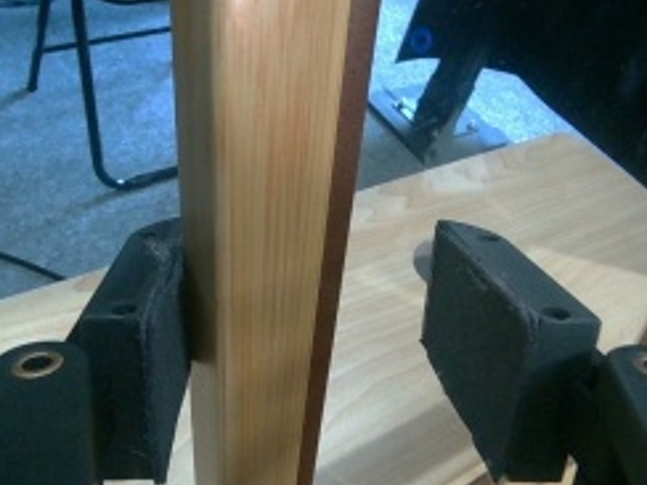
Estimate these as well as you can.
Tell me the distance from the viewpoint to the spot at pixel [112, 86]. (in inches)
54.4 in
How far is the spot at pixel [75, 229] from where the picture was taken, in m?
1.077 m
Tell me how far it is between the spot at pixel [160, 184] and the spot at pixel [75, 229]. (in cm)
21.3 cm
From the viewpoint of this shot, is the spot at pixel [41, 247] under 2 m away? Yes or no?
yes
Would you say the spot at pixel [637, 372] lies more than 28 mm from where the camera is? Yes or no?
yes
